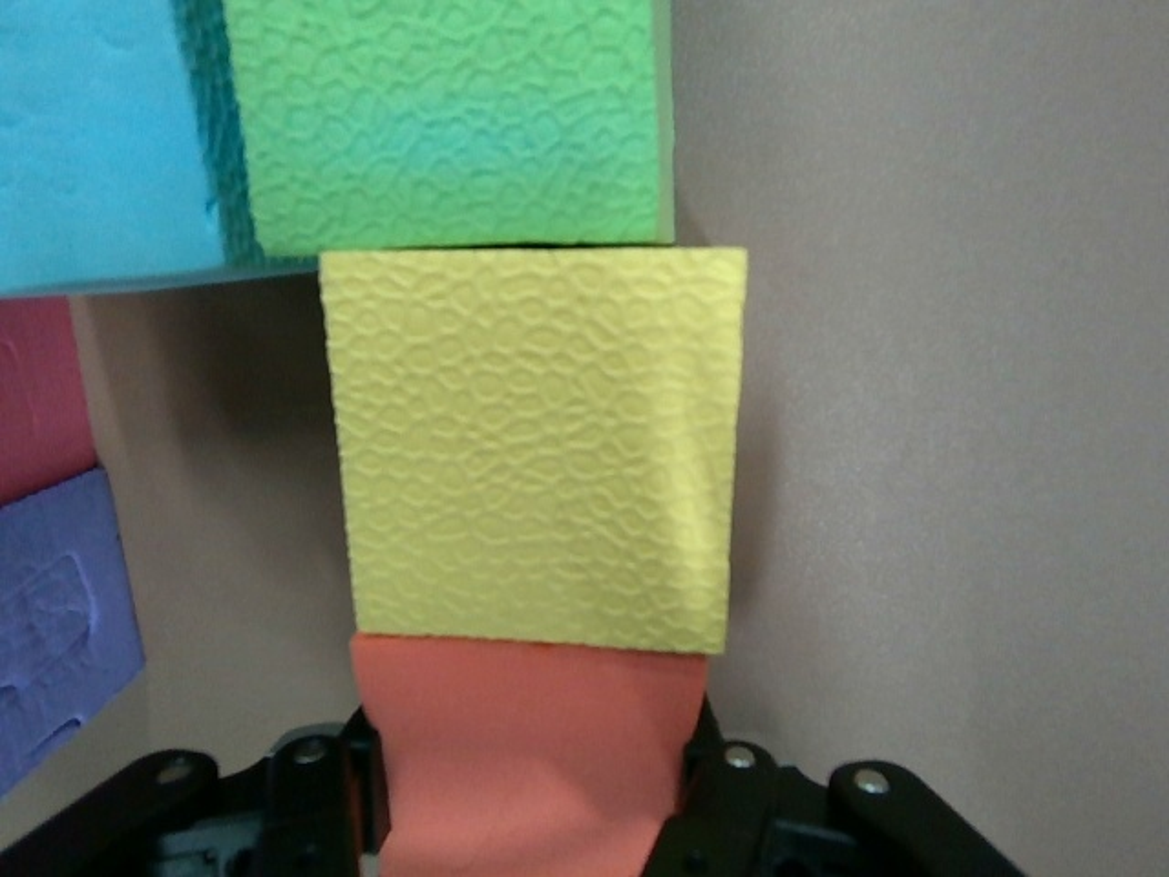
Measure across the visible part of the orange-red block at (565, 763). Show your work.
Physical size ≈ 5.1 cm
Edge pixels: (384, 756), (680, 769)
Size in pixels = √((680 - 384)² + (769 - 756)²) = 296 px
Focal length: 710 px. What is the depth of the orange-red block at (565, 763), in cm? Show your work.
Distance from the camera = focal length × physical size / size in pixels = 710 × 5.1 / 296 = 12.2 cm
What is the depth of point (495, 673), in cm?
11.5
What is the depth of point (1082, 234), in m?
0.14
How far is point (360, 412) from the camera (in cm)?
10.3
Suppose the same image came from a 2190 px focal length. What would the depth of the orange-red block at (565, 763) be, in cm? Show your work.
Distance from the camera = focal length × physical size / size in pixels = 2190 × 5.1 / 296 = 37.7 cm
